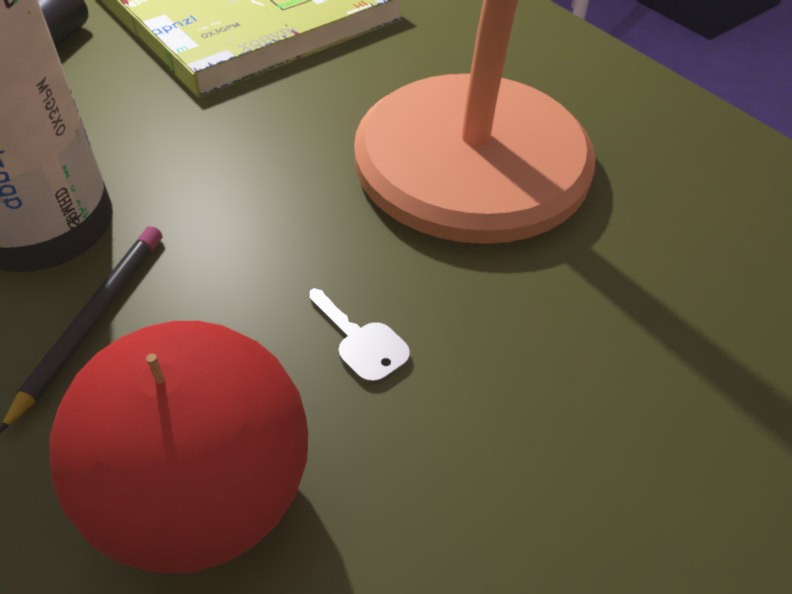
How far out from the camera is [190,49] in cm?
38.9

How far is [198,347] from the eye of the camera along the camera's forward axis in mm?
203

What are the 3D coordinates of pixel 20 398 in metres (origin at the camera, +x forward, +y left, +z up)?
(0.259, 0.133, -0.036)

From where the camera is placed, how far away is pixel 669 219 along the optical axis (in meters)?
0.338

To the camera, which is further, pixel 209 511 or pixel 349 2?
pixel 349 2

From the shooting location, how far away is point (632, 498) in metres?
0.249

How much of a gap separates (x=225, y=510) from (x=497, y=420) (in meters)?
0.112

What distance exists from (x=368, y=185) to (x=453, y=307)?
72mm

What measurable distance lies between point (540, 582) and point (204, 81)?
0.968ft

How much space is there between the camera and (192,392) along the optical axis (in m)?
0.193

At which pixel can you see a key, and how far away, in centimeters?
(365, 345), 28.3 centimeters

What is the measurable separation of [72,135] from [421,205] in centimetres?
14.2

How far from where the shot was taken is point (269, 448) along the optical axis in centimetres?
19.8

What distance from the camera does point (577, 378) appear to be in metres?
0.280

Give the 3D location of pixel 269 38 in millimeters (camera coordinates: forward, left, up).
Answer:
(399, 69, 141)

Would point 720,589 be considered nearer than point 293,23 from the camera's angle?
Yes

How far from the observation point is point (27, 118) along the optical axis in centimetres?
26.1

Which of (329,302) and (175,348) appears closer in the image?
(175,348)
